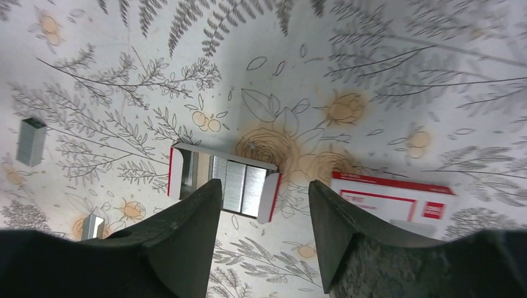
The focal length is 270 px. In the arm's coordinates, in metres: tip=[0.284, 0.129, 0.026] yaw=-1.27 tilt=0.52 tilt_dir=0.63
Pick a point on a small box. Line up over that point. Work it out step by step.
Small box: pixel (32, 135)
Spot straight below the gripper: (269, 172)
Gap right in the image ~ -0.168 m
Gap up in the image ~ 0.015 m
Image right, in the arm's axes = (cos(yaw), sin(yaw)) = (cos(-1.27), sin(-1.27)) = (0.296, -0.955)
Image up, in the arm's axes = (-sin(yaw), cos(yaw)) = (0.955, 0.296)
Move = gap right * image right + gap up * image up = -0.168 * (0.296, -0.955) + 0.015 * (0.955, 0.296) = (-0.035, 0.165) m
Target = tip + move = (0.284, 0.129) + (-0.035, 0.165) = (0.249, 0.294) m
Length of the move = sqrt((-0.035)**2 + 0.165**2) = 0.169 m
Already lined up (within 0.02 m)? 0.169 >= 0.02, so no
